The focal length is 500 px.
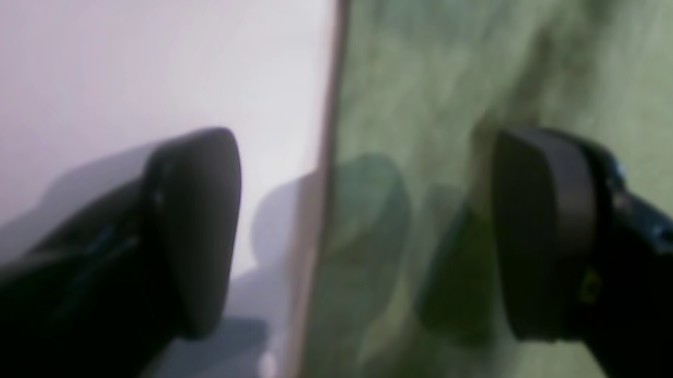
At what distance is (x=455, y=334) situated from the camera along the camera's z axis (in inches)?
4.95

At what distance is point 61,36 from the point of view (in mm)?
105

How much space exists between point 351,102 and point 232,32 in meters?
0.03

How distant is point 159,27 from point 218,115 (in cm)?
2.2

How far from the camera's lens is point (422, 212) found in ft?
0.42

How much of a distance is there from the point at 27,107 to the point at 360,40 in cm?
7.6

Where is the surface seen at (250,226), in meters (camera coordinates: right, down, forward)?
(-0.020, 0.009, 0.120)

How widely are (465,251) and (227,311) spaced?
0.199 feet

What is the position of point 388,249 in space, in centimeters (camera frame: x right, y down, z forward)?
(1.3, 1.5, 12.2)

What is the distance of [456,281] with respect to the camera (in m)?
0.13

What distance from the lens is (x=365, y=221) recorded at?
0.12 m

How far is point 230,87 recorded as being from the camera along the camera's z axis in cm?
11.8

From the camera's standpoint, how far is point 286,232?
12.3 centimetres

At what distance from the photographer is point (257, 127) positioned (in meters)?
0.12

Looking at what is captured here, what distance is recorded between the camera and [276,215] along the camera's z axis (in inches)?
4.82

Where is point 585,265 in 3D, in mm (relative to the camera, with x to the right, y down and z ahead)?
(41, 13, 79)

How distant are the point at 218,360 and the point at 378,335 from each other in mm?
37

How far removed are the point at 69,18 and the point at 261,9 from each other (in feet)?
0.13
